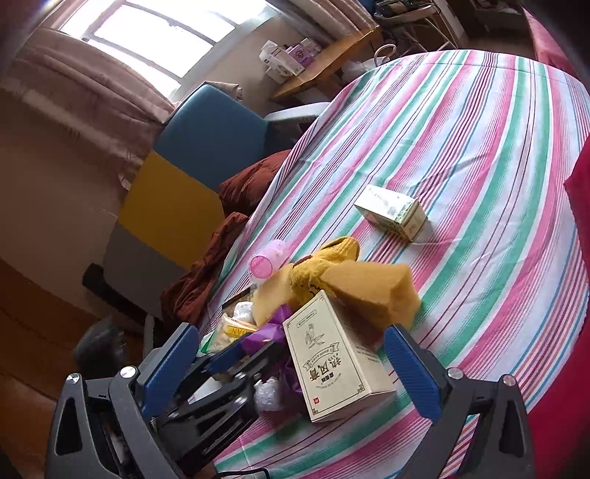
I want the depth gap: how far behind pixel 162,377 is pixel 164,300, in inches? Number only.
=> 15.4
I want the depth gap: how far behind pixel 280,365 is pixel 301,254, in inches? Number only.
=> 4.6
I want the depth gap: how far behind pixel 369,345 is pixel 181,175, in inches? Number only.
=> 26.2
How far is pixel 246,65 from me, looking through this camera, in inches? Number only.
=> 35.7
